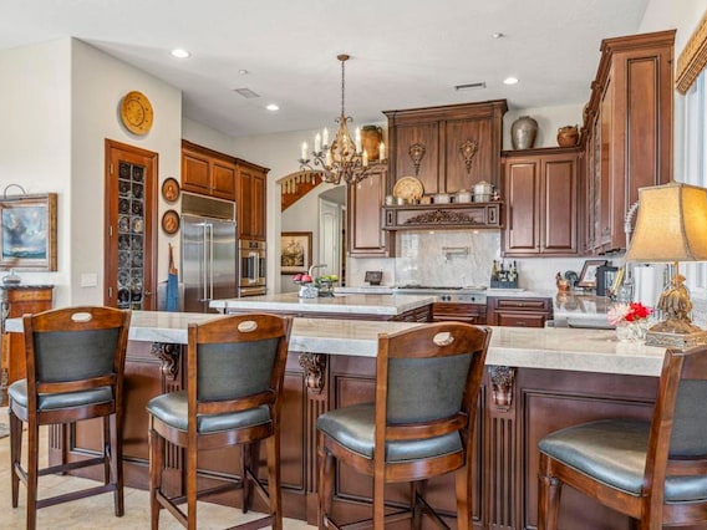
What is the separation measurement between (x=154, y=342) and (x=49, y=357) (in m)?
0.46

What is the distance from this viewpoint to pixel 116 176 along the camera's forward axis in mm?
4681

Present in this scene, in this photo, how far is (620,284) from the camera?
372 centimetres

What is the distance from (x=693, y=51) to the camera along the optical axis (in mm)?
2383

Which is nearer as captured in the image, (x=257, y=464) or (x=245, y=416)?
(x=245, y=416)

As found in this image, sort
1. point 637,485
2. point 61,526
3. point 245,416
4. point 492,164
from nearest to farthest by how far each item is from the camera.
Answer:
point 637,485 < point 245,416 < point 61,526 < point 492,164

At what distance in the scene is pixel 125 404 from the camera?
264cm

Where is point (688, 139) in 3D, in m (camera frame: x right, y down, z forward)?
(1.74, -0.65, 2.68)

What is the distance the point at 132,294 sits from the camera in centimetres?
490

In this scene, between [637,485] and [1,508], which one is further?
[1,508]

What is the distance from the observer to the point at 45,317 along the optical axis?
2022 millimetres

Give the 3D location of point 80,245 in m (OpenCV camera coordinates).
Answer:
(-2.32, -0.16, 4.33)

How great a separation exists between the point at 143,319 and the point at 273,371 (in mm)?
1126

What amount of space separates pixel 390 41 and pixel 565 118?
108 inches

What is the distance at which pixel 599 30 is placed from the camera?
13.3 feet

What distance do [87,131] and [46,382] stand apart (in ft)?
9.83

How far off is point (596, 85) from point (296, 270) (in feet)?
22.3

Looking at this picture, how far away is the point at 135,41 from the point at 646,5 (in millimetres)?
3972

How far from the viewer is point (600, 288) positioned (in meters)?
4.93

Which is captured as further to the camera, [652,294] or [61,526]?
[652,294]

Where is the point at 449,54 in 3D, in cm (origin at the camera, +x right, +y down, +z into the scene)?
(85, -186, 454)

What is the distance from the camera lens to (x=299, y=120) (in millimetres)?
6613

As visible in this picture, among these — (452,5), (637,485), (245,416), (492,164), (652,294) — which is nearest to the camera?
(637,485)
